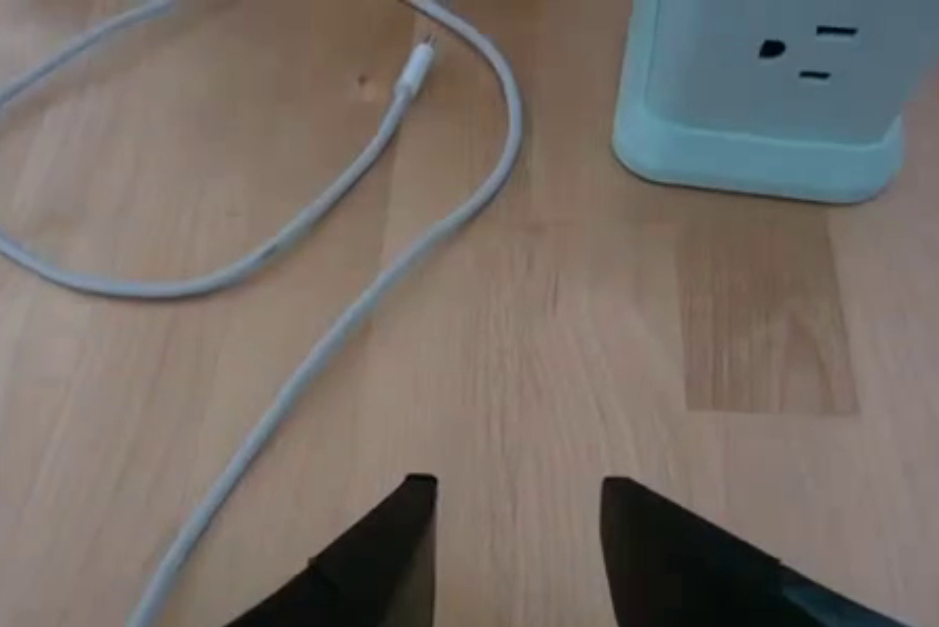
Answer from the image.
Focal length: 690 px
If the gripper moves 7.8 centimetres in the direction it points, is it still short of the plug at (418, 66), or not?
Yes.
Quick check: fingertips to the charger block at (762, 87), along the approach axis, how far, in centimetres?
9.8 centimetres.
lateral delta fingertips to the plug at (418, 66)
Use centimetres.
Left 2.1 centimetres.
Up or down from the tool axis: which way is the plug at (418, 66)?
Up.
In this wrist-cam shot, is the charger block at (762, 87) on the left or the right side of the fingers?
Right.
